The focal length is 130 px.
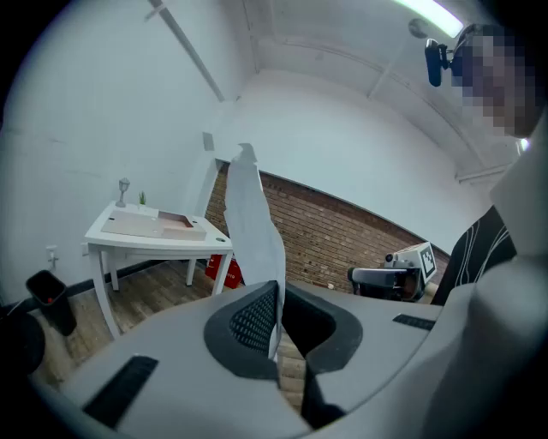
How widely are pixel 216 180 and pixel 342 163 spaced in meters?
1.523

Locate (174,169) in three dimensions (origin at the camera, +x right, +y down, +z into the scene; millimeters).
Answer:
(-993, -494, 1046)

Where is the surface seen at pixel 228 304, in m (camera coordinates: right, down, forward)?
(-0.028, 0.052, 0.067)

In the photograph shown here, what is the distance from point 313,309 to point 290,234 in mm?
1423

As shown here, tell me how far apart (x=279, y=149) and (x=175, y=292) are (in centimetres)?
180.0

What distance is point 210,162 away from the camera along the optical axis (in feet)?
4.461

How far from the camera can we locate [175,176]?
42.97 inches

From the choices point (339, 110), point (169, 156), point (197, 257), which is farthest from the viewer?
point (339, 110)

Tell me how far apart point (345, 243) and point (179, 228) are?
5.214 feet

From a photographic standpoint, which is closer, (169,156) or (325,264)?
(169,156)

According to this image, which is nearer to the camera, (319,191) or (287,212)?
(319,191)

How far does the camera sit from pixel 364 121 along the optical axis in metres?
1.161

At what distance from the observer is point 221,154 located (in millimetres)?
1372

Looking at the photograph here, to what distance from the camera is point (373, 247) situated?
4.494 feet

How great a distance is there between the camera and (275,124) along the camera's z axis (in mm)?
1274

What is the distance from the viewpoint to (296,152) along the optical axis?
1274 mm

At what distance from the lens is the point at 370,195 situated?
4.016 feet

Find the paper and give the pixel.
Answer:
(252, 227)
